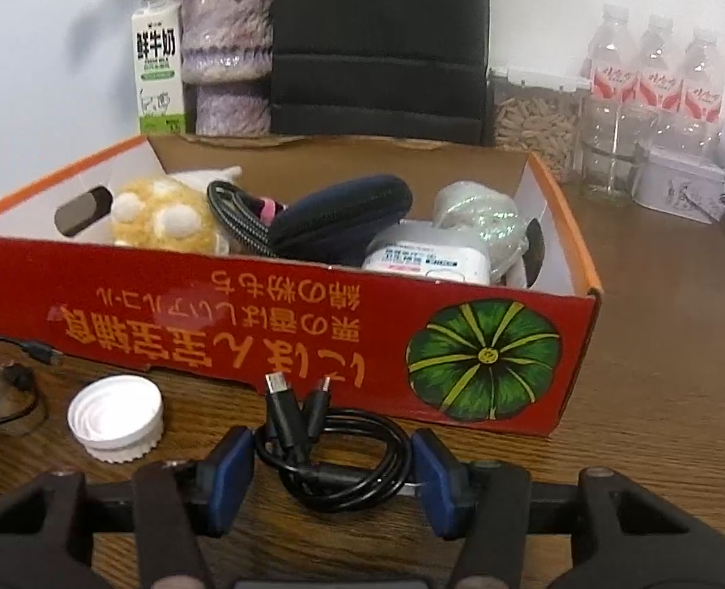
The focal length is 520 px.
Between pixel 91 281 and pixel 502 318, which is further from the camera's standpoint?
pixel 91 281

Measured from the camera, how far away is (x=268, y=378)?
0.161 metres

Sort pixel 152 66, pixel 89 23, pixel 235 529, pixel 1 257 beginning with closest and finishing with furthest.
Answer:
pixel 235 529
pixel 1 257
pixel 152 66
pixel 89 23

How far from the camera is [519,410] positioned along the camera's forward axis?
0.202 m

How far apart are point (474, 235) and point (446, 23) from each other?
0.352 metres

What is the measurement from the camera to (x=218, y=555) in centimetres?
15.4

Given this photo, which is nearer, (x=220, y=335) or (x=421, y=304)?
(x=421, y=304)

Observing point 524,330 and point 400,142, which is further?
point 400,142

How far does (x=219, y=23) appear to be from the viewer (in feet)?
1.838

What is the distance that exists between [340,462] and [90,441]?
0.100m

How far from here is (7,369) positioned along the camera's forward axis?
229mm

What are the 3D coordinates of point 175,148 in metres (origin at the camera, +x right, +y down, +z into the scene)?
(-0.161, -0.129, 0.419)

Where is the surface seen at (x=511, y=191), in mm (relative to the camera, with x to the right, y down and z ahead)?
(116, -80, 384)

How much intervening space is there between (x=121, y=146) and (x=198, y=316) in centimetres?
25.6

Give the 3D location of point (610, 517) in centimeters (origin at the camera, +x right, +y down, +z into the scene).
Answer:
(4.1, 3.6, 7.2)

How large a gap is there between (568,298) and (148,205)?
25.9 centimetres

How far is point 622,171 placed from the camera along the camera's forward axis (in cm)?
50.8

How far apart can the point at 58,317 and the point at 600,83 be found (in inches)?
23.22

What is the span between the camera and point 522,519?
3.01 inches

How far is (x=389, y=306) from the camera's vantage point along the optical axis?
7.43 inches

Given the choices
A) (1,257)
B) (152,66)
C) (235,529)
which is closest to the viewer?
(235,529)

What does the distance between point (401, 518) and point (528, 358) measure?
0.249 feet

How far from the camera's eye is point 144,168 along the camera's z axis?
40.6 centimetres
